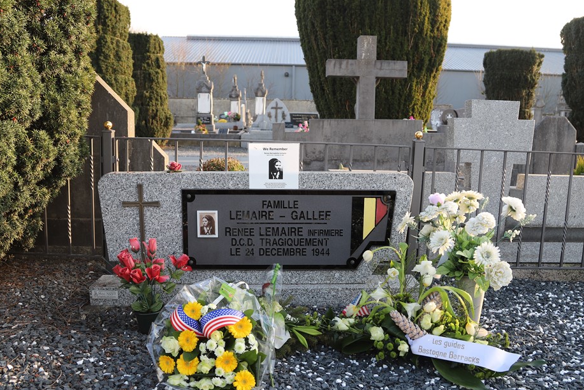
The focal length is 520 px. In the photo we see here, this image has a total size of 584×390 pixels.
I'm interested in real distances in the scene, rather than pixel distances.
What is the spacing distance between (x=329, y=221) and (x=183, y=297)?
1375 millimetres

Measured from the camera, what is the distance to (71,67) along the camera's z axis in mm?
3953

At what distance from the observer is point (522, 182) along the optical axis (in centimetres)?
533

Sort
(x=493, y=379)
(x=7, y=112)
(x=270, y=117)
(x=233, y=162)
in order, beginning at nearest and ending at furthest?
(x=493, y=379), (x=7, y=112), (x=233, y=162), (x=270, y=117)

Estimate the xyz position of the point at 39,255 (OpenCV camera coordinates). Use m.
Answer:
(-2.18, 0.52, 4.41)

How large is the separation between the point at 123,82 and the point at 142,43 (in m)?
3.32

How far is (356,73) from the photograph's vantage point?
28.7 ft

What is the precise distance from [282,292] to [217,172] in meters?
0.95

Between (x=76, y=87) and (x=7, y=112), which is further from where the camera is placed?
(x=76, y=87)

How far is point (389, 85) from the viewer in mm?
12094

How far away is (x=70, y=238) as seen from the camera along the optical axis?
4.48 m

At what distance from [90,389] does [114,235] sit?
1348 millimetres

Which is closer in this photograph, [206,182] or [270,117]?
[206,182]

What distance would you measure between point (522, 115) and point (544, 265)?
41.6 ft

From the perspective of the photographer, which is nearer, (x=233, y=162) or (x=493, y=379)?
(x=493, y=379)

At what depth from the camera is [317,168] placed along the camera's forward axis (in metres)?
8.62

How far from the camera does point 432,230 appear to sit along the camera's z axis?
10.3 ft

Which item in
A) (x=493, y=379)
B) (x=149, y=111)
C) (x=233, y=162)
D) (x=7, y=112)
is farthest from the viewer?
(x=149, y=111)

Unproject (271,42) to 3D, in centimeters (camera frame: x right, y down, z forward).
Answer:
(-187, -1413, 4790)

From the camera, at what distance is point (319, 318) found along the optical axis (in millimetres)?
3285

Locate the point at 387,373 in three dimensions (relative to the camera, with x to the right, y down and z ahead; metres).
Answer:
(0.51, 0.94, 2.73)

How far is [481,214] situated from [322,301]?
51.8 inches

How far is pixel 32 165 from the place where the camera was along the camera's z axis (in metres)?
3.65
